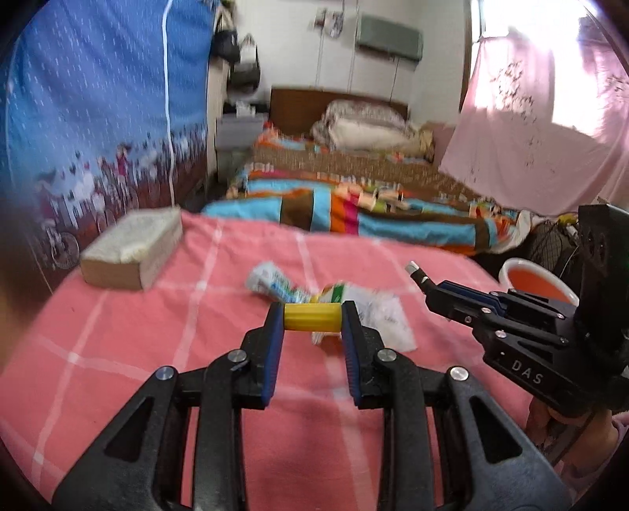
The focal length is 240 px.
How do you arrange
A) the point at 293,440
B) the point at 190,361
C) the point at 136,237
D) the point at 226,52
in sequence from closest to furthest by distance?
the point at 293,440
the point at 190,361
the point at 136,237
the point at 226,52

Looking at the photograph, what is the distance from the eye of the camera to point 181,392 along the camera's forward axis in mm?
63

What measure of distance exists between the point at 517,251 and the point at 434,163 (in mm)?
1489

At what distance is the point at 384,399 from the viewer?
2.49 inches

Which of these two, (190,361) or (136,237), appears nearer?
(190,361)

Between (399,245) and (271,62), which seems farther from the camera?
(271,62)

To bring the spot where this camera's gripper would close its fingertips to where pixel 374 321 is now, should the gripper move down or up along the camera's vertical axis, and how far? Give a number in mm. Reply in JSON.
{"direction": "down", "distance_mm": 23}

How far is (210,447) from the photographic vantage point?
39 millimetres

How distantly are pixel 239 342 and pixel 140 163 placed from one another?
897 mm

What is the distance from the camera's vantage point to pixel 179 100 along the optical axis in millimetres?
904

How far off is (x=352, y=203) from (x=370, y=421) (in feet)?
1.766

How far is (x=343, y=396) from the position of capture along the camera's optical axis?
13.1 cm

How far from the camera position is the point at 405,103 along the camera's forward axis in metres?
2.114

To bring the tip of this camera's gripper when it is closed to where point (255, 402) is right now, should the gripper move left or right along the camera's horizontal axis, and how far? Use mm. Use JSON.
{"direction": "left", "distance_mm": 17}

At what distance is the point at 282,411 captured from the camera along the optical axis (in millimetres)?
119

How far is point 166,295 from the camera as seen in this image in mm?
187

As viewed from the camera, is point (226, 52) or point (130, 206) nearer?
point (130, 206)

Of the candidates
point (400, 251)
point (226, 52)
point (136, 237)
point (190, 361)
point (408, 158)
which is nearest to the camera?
point (190, 361)

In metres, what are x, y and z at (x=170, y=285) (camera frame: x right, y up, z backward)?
(-0.131, -0.033, -0.199)

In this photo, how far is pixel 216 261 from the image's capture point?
238 mm

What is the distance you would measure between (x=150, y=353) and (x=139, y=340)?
17mm

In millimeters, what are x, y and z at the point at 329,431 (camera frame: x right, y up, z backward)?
(11, -104, -111)

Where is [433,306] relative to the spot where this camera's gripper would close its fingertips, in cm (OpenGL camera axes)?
(9.0, -0.6, -2.5)

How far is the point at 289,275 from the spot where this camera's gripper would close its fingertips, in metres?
0.109

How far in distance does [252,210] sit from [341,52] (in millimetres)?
2359

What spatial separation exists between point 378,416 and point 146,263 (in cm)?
22.8

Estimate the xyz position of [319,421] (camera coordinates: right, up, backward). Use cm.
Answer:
(0.6, -10.0, -11.6)
